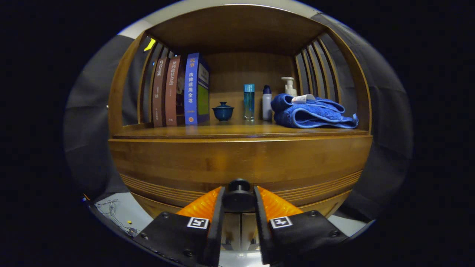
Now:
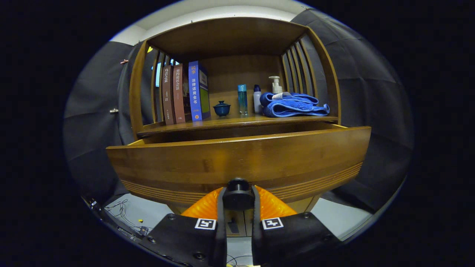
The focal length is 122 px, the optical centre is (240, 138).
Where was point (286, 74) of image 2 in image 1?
[300, 76]
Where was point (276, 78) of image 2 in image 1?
[290, 79]
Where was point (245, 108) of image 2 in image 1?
[252, 112]
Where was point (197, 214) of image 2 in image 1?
on the gripper
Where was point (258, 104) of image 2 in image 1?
[268, 109]
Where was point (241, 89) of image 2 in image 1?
[248, 89]
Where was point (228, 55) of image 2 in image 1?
[235, 51]
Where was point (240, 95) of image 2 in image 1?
[247, 96]
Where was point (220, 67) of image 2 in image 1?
[226, 63]
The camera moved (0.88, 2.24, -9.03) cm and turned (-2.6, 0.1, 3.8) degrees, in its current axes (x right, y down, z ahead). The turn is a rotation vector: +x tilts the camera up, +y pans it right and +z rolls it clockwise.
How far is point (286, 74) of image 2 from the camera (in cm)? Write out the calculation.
Match in image 1: (300, 76)
Lens distortion: too large to triangulate
Estimated depth ~ 49.3 cm
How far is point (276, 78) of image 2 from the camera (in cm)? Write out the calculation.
Match in image 1: (290, 79)
Lens distortion: too large to triangulate
Estimated depth ~ 43.3 cm
